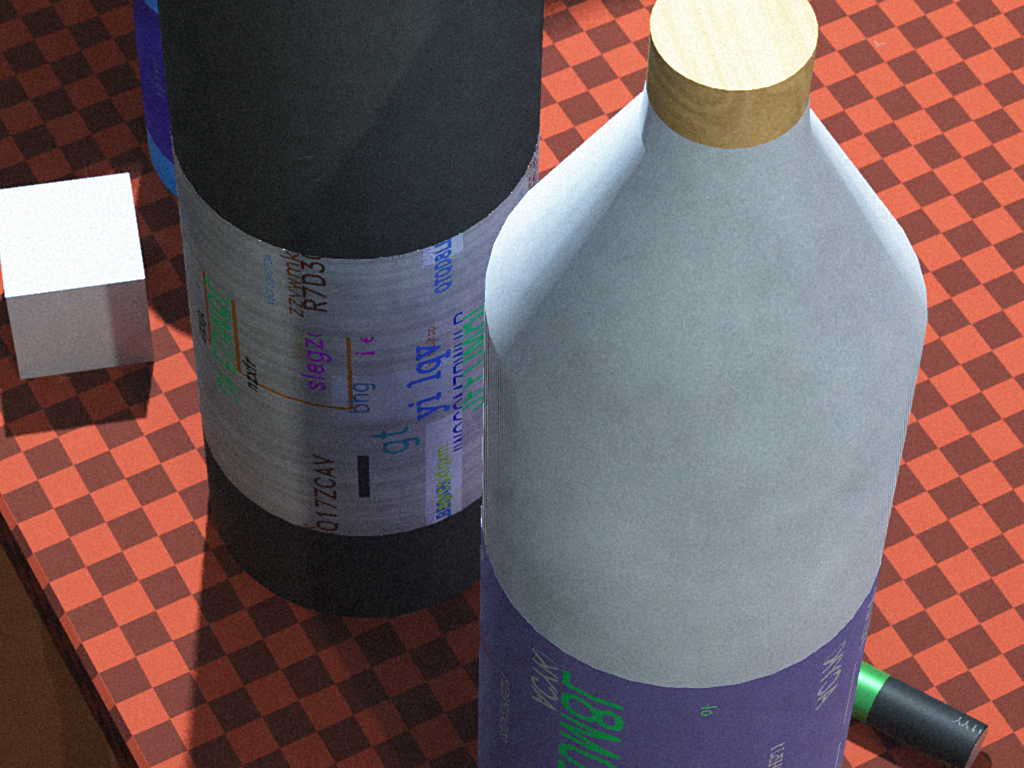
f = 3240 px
### distance from camera to the block at (74, 276)?
A: 88.9 cm B: 256.5 cm C: 151.0 cm D: 52.4 cm
A

### Tell me the distance from the viewpoint to the bottle at (692, 419).
A: 40.4 cm B: 61.1 cm
B

### I'd like the distance from the camera to point (754, 764).
A: 205.6 cm B: 349.5 cm C: 120.9 cm D: 71.1 cm
D

### Estimate the distance from the camera to the battery at (917, 718).
A: 83.9 cm B: 178.7 cm C: 380.5 cm
A

### Who's farther from the camera here, point (545, 229) or point (396, 227)?
A: point (396, 227) B: point (545, 229)
A

